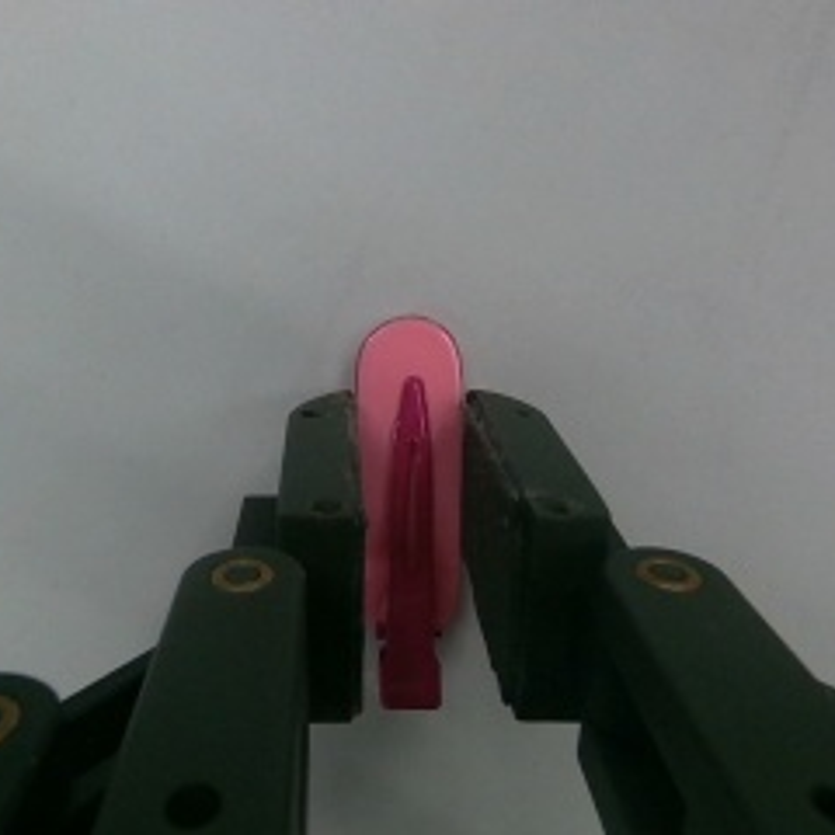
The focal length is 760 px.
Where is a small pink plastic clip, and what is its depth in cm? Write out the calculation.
Position in the image: (408, 506)
Edges: (408, 318), (408, 708)
Size in the image = 708 - 318 = 390 px
True size ≈ 5.1 cm
Depth = focal length × true size / size in the image = 760 × 5.1 / 390 = 9.9 cm
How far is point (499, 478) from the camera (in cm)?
7.8
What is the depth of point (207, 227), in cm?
10.9
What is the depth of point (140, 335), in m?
0.110
